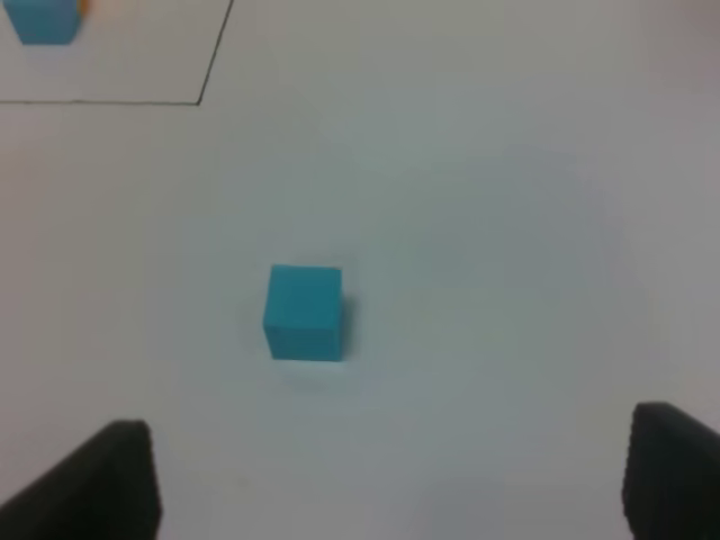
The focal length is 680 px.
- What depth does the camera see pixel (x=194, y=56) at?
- About 57.0 centimetres
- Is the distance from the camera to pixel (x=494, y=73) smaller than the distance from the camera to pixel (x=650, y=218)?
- No
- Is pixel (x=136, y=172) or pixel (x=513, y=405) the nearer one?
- Pixel (x=513, y=405)
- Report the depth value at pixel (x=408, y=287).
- About 42.4 centimetres
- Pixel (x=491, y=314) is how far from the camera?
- About 41.1 centimetres
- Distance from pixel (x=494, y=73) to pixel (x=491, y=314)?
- About 23.3 centimetres
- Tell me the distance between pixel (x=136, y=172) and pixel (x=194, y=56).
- About 13.6 centimetres
